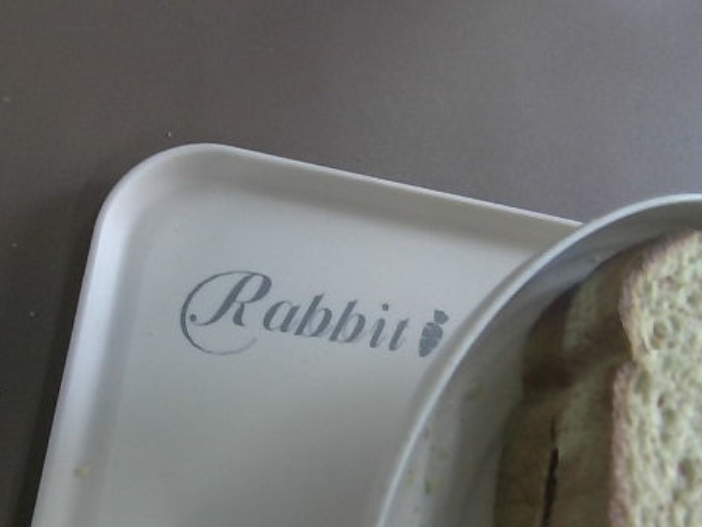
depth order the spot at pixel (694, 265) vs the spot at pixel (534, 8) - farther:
The spot at pixel (534, 8)
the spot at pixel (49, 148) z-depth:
22.0 centimeters
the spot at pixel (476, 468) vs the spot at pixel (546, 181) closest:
The spot at pixel (476, 468)
